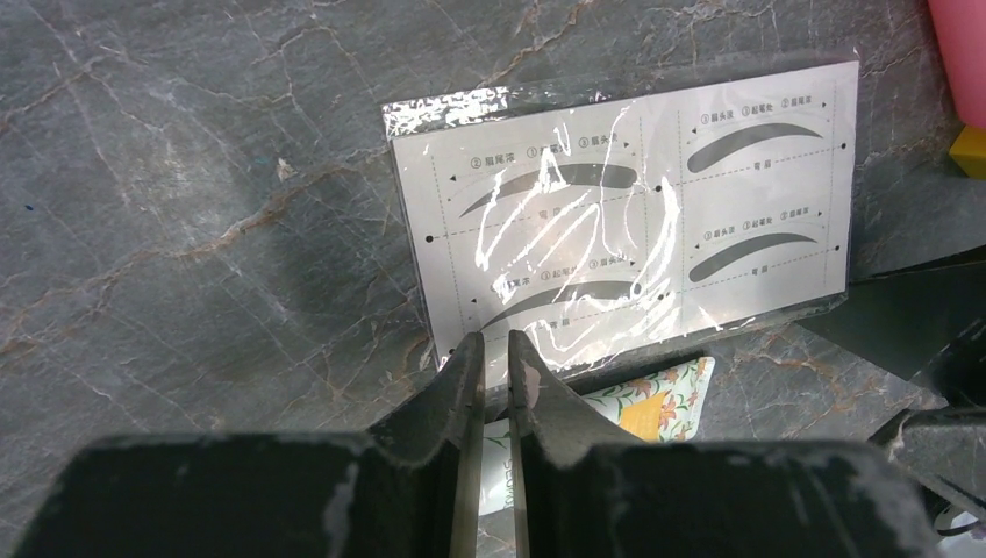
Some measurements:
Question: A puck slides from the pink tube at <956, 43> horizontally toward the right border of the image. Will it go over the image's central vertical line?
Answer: No

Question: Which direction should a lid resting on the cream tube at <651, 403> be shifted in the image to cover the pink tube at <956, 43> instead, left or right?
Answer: Right

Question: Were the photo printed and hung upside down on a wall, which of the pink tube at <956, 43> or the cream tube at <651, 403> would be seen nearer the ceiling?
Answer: The cream tube

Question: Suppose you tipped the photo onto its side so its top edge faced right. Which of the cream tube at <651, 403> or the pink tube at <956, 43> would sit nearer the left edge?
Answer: The cream tube

